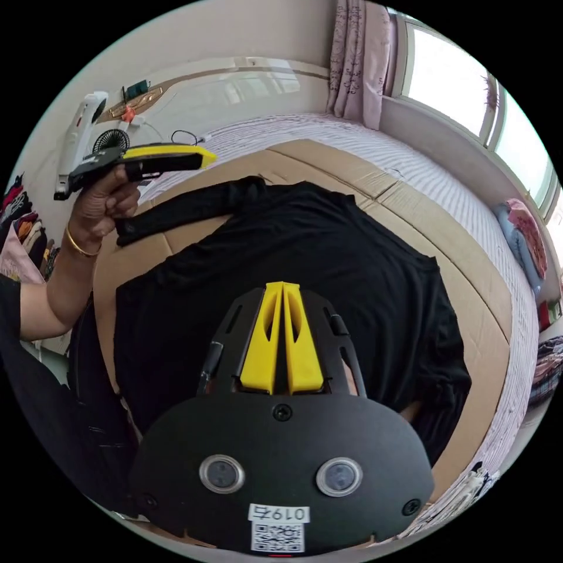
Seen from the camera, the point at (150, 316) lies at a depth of 24.4 cm.
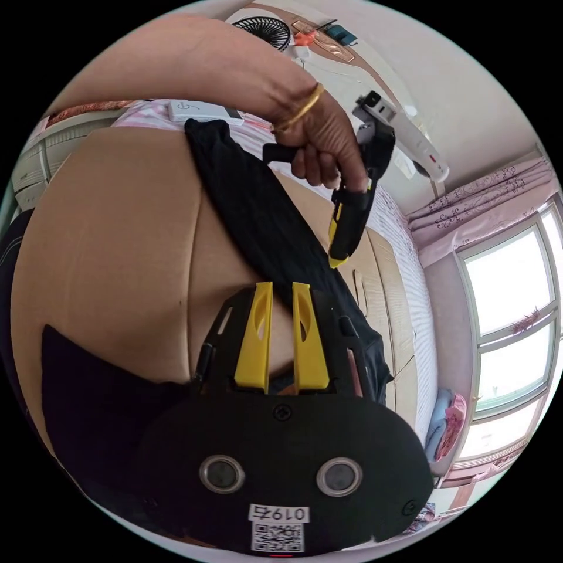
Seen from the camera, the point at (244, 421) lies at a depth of 4.1 cm.
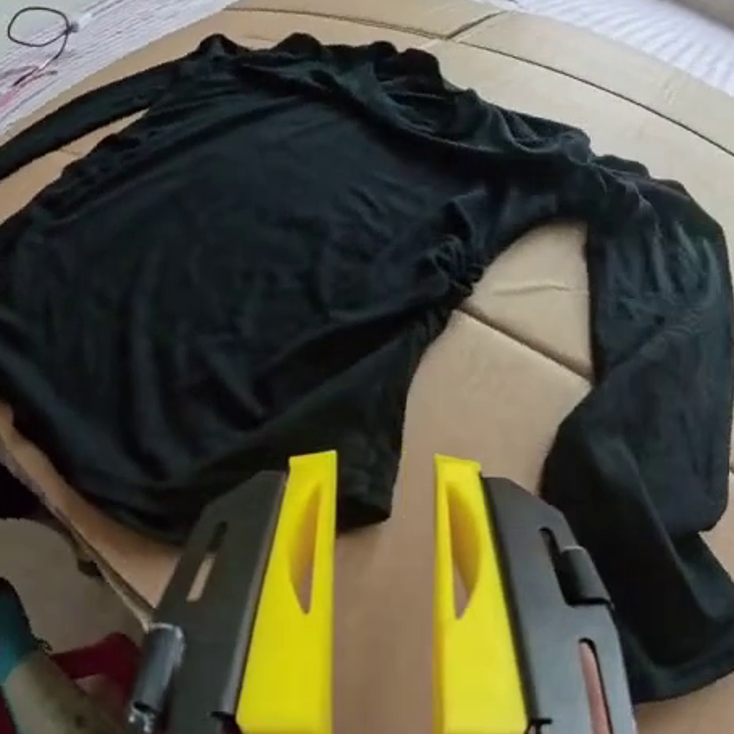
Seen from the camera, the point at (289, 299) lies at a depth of 34.2 cm.
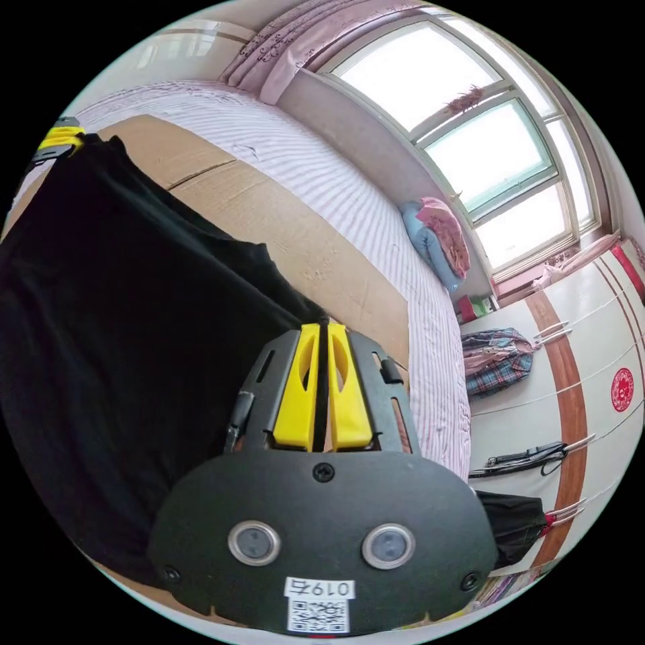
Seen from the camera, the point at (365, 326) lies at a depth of 44.7 cm.
